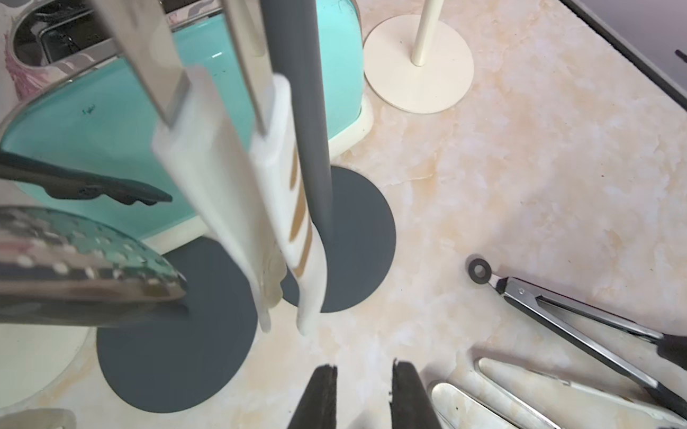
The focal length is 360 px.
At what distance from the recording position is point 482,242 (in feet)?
1.192

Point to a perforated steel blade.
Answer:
(13, 255)

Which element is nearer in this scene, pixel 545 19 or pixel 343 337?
pixel 343 337

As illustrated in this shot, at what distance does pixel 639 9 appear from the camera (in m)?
0.459

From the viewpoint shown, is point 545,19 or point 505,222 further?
point 545,19

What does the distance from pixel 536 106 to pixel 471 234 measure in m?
0.180

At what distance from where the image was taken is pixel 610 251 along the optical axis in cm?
36.3

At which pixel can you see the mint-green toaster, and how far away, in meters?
(96, 128), 0.194 meters

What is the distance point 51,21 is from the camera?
200 millimetres

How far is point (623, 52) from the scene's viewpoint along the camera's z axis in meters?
0.471

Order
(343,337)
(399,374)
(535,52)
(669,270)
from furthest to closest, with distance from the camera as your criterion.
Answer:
1. (535,52)
2. (669,270)
3. (343,337)
4. (399,374)

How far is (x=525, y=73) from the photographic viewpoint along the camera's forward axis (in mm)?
423

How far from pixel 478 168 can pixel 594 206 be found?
0.435 ft

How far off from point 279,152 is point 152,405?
32.8 centimetres

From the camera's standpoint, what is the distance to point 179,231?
328mm

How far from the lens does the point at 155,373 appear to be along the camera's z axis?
1.056ft

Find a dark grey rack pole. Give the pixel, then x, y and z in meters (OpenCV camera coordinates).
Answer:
(288, 17), at (-0.016, -0.054, 0.101)

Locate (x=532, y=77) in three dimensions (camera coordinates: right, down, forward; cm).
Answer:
(23.8, -16.2, 42.2)

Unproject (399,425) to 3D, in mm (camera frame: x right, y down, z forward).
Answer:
(12, 41, 76)

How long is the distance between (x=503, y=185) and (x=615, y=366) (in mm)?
184
